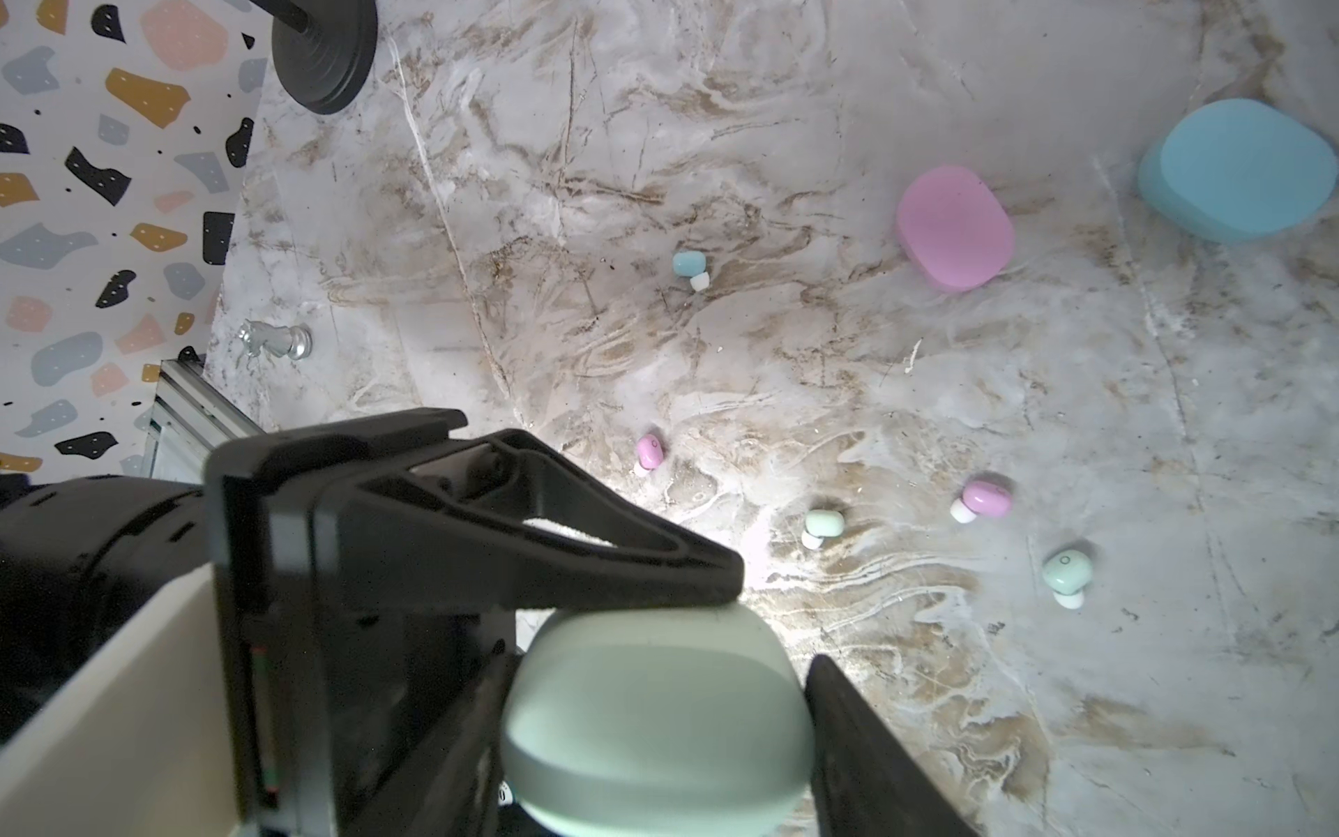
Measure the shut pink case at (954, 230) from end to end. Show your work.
Real span ≈ 5.9 cm
Opposite edges: (917, 178), (989, 279)
Span in pixels = √((989 − 917)² + (279 − 178)²) = 124 px
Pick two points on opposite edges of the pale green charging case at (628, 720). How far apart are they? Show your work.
Real span ≈ 5.6 cm
Opposite edges: (503, 720), (811, 720)
Span in pixels = 811 − 503 = 308 px
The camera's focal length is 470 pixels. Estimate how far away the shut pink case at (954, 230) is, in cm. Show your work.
Depth = focal length × real span ÷ span in pixels = 470 × 5.9 ÷ 124 = 22.4 cm
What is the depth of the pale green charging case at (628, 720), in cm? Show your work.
Depth = focal length × real span ÷ span in pixels = 470 × 5.6 ÷ 308 = 8.5 cm
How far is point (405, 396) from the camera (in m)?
0.40
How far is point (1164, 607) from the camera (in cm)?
22.9
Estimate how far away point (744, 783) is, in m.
0.08
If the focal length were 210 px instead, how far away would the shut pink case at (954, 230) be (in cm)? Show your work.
Depth = focal length × real span ÷ span in pixels = 210 × 5.9 ÷ 124 = 10.0 cm
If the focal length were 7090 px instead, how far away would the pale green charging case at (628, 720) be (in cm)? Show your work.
Depth = focal length × real span ÷ span in pixels = 7090 × 5.6 ÷ 308 = 128.9 cm
